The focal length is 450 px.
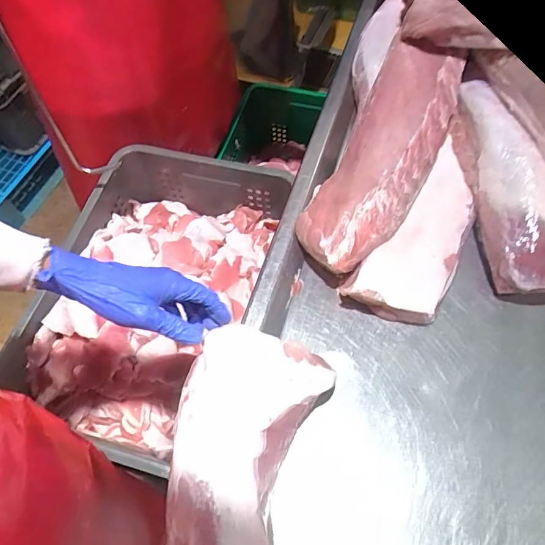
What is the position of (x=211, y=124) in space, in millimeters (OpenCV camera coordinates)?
(-158, -384, 1168)

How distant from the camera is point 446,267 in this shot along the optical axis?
0.571m

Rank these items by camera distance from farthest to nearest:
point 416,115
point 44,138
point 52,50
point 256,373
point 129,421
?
point 44,138 > point 52,50 > point 129,421 > point 416,115 > point 256,373

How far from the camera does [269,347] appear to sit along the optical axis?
48.0 centimetres

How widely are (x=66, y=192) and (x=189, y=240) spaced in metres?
1.211

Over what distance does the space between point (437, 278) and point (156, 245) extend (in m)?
0.486

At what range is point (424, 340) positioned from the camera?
0.563m

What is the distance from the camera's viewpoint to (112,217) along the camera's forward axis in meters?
0.853

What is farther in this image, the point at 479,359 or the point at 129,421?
the point at 129,421

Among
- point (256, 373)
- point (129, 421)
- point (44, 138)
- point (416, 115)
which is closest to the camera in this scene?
point (256, 373)

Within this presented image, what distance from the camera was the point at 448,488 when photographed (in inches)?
18.65

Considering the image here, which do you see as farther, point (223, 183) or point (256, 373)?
point (223, 183)

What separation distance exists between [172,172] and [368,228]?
47.3 centimetres

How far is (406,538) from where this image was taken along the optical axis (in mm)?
456

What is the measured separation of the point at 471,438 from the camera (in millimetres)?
500

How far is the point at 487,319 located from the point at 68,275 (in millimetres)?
495

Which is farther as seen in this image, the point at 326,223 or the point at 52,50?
the point at 52,50

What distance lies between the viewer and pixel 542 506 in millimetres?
460

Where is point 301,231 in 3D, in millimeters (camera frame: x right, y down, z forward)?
(39, -54, 601)

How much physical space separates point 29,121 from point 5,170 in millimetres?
266

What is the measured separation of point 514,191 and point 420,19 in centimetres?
29.2

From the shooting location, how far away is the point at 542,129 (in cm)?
58.5

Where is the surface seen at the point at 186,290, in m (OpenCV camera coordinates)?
(-0.089, 0.019, 0.464)
